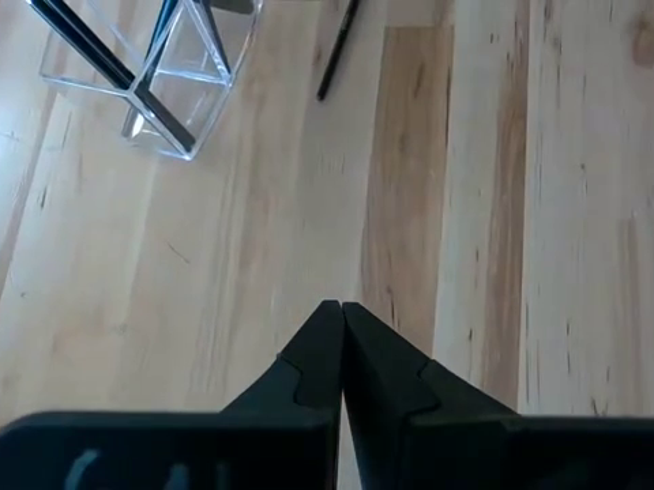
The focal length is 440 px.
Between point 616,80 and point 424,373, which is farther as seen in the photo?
point 616,80

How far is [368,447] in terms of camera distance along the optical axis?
7.9 centimetres

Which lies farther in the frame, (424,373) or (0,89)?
(0,89)

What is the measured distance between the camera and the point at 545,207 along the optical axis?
0.248m

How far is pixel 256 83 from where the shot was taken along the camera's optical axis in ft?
0.934

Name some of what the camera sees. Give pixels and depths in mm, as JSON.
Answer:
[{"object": "holder", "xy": [175, 75], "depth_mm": 291}, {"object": "table", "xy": [324, 245], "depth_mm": 255}]

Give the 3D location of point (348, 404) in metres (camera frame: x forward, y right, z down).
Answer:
(0.092, 0.004, 0.034)

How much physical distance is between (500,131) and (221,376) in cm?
21.3

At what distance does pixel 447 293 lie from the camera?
24.2cm

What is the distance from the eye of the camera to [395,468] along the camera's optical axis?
6.6 centimetres

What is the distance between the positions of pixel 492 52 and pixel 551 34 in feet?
0.118

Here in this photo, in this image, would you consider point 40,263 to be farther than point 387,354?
Yes

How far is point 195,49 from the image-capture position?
295 millimetres

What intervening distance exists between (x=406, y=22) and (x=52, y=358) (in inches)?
11.91

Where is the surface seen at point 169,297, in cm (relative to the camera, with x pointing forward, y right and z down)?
(25.7, -9.3, 3.1)

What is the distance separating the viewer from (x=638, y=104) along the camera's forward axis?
25.7cm

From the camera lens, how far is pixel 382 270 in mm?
249

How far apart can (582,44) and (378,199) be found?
155 millimetres
